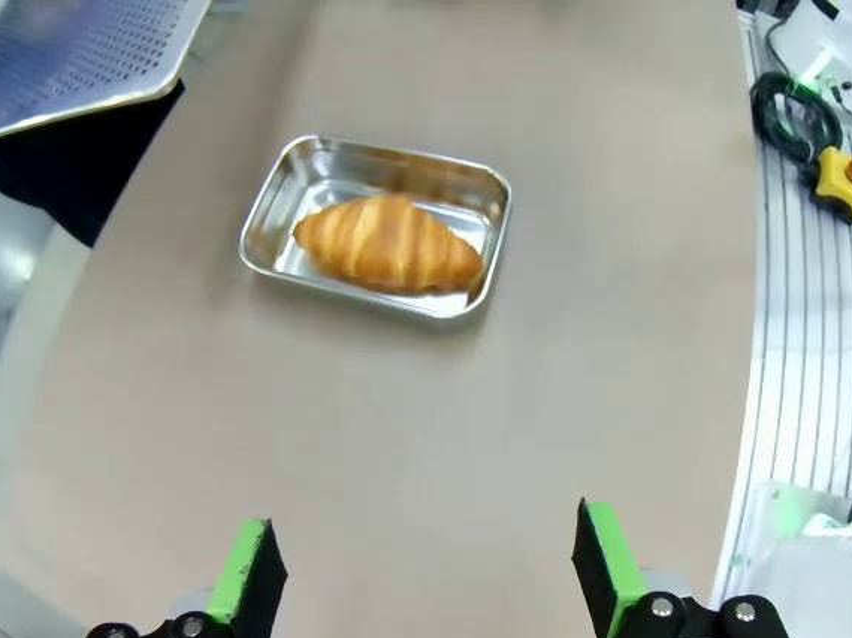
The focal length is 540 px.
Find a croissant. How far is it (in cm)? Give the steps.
Pixel: (374, 242)
Opposite edges: (299, 245), (470, 245)
Span in pixels = 470 - 299 = 171 px
Actual span ≈ 13.2 cm
Distance from the camera = focal length × actual span / span in pixels = 540 × 13.2 / 171 = 41.7 cm
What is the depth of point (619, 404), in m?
0.39
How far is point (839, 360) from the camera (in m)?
0.53
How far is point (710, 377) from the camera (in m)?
0.39
